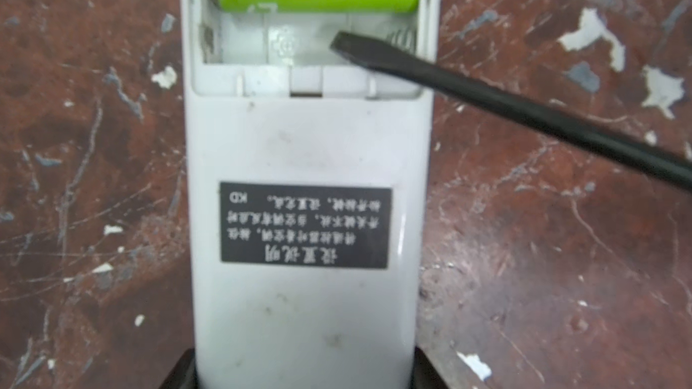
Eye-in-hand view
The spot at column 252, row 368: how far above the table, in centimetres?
Its height is 1.8 cm.

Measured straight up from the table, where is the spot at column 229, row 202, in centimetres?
It's 1.9 cm up.

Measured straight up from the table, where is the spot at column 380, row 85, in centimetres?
It's 1.7 cm up.

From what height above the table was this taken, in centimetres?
It's 9.0 cm up.

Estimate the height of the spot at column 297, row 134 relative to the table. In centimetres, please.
Its height is 1.9 cm.

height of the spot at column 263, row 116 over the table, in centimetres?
Its height is 1.9 cm.

